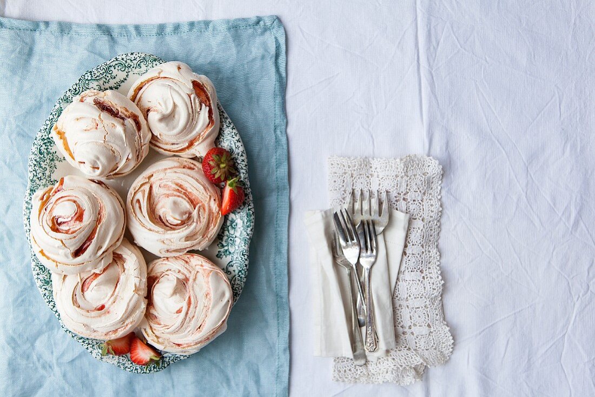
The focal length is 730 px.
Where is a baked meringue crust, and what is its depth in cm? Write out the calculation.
Pixel: (104, 296)
Endpoints: (63, 322), (146, 270)
Size in the image = √((146 − 63)² + (322 − 270)²) = 98 px
Physical size ≈ 10.5 cm
Depth = focal length × physical size ÷ size in the image = 730 × 10.5 ÷ 98 = 78.2 cm
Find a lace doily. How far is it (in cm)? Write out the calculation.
Pixel: (414, 268)
Endpoints: (394, 159), (412, 382)
Size in the image = √((412 − 394)² + (382 − 159)²) = 224 px
Physical size ≈ 26.4 cm
Depth = focal length × physical size ÷ size in the image = 730 × 26.4 ÷ 224 = 86.0 cm
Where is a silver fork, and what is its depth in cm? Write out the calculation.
Pixel: (379, 219)
Endpoints: (359, 325), (370, 191)
Size in the image = √((370 − 359)² + (325 − 191)²) = 134 px
Physical size ≈ 15.7 cm
Depth = focal length × physical size ÷ size in the image = 730 × 15.7 ÷ 134 = 85.5 cm
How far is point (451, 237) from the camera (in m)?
0.878
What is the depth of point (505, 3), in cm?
89.1
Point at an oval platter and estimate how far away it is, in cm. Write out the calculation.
Pixel: (59, 166)
Endpoints: (83, 76), (199, 352)
Size in the image = √((199 − 83)² + (352 − 76)²) = 299 px
Physical size ≈ 33.6 cm
Depth = focal length × physical size ÷ size in the image = 730 × 33.6 ÷ 299 = 82.0 cm
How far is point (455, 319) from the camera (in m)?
0.876
